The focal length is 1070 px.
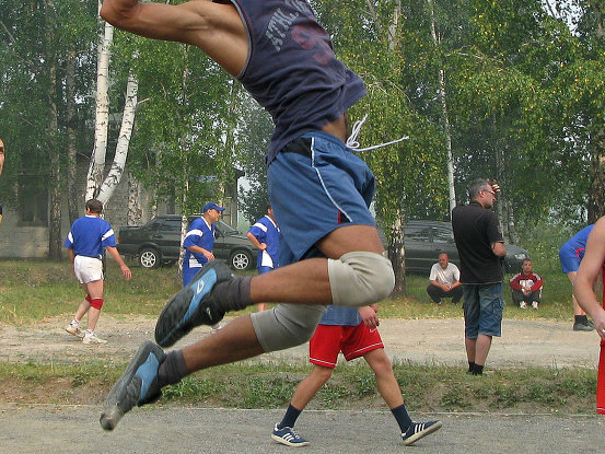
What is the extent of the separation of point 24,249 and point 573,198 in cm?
2454

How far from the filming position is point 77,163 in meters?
40.1

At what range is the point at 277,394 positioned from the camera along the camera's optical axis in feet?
33.3

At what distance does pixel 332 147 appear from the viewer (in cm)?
455

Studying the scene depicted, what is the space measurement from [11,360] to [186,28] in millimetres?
8731

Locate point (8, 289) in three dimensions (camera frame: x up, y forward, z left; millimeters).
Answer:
(-1573, 26181, 7349)

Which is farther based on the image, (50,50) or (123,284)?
(50,50)

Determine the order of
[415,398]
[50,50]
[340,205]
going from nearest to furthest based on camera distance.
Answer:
1. [340,205]
2. [415,398]
3. [50,50]

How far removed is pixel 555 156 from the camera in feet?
89.1

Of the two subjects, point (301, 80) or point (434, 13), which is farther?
point (434, 13)

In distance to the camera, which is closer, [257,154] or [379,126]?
[379,126]

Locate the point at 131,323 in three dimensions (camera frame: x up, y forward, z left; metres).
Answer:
(-1.70, 18.67, 3.00)

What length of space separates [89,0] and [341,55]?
10.5m

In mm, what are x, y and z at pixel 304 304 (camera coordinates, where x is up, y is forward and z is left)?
(-328, 4556, -7)

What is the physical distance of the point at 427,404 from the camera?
10028 millimetres

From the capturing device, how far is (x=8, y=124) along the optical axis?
1378 inches

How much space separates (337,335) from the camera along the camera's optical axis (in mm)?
8312

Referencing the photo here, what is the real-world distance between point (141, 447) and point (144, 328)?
31.9ft

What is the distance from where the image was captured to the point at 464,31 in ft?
133

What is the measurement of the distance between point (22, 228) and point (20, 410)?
36007mm

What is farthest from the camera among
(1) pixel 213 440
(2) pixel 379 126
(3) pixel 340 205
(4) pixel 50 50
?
(4) pixel 50 50

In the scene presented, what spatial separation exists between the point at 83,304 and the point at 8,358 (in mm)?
2830

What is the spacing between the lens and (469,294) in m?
11.7
